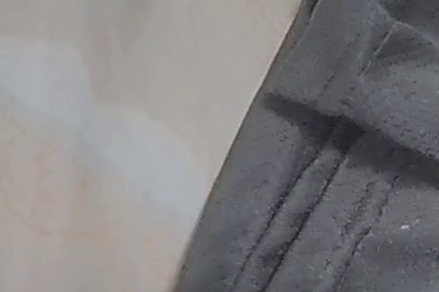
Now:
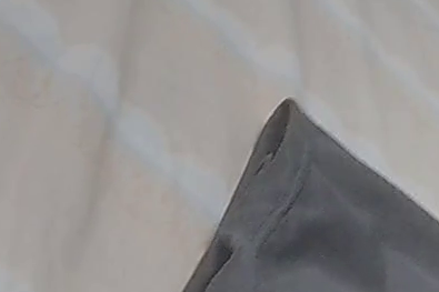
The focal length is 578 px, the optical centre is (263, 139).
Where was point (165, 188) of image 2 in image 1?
out of view
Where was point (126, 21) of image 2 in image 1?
out of view
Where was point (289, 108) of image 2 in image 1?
out of view
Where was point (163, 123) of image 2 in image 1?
out of view
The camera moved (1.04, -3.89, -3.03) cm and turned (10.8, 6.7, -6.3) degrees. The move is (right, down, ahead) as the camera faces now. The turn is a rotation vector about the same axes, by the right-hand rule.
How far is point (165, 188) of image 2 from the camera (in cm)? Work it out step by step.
In image 1: out of view, so can't triangulate
Estimated depth ≈ 18.8 cm
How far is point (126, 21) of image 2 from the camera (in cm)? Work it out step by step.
In image 1: out of view, so can't triangulate
Estimated depth ≈ 21.5 cm
